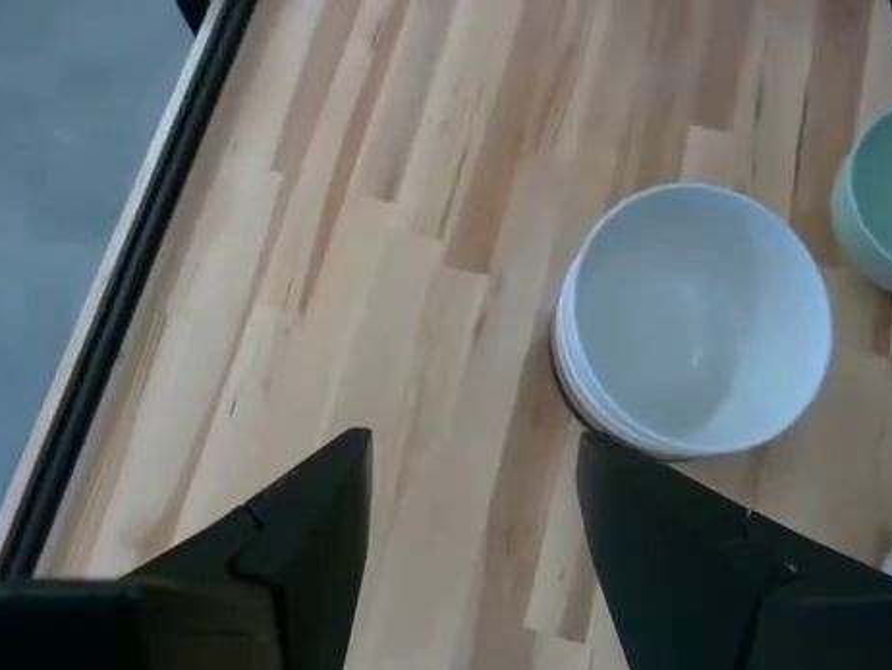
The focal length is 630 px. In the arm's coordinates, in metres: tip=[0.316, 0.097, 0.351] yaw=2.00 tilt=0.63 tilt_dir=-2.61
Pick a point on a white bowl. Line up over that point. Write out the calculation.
White bowl: pixel (692, 307)
Spot straight below the gripper: (482, 512)
Error right in the image ≈ 0.143 m
Error up in the image ≈ 0.129 m
Image right, in the arm's axes = (cos(yaw), sin(yaw)) = (cos(2.00), sin(2.00)) = (-0.416, 0.909)
Image up, in the arm's axes = (-sin(yaw), cos(yaw)) = (-0.909, -0.416)
Move = error right × image right + error up × image up = 0.143 × (-0.416, 0.909) + 0.129 × (-0.909, -0.416) = (-0.177, 0.076) m
Goal = tip + move = (0.316, 0.097) + (-0.177, 0.076) = (0.139, 0.173) m
Distance to move = √((-0.177)² + 0.076²) = 0.193 m
Lined up before the move (within 0.02 m)? 0.193 ≥ 0.02, so no
